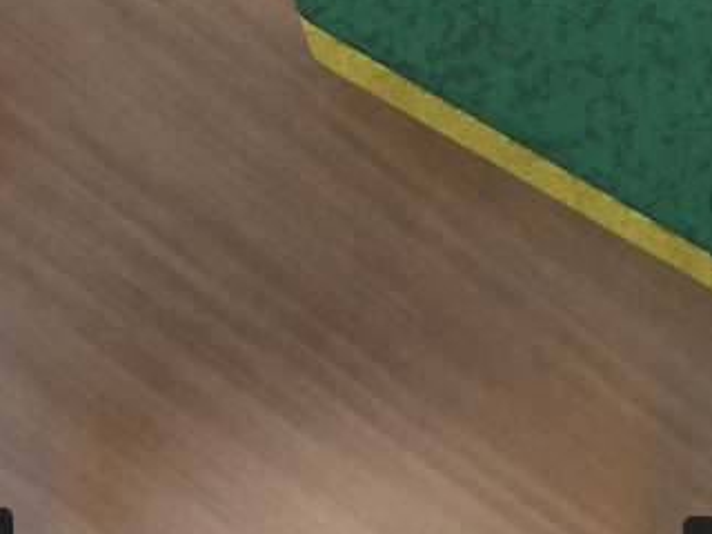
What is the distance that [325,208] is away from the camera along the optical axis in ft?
0.416

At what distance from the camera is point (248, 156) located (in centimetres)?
12.6

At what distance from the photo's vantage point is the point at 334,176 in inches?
4.98

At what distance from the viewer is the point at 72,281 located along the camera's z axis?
128mm

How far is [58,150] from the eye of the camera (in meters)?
0.126

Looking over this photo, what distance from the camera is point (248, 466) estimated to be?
5.15 inches

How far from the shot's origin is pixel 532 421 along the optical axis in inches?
5.12

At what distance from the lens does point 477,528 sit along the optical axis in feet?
0.432
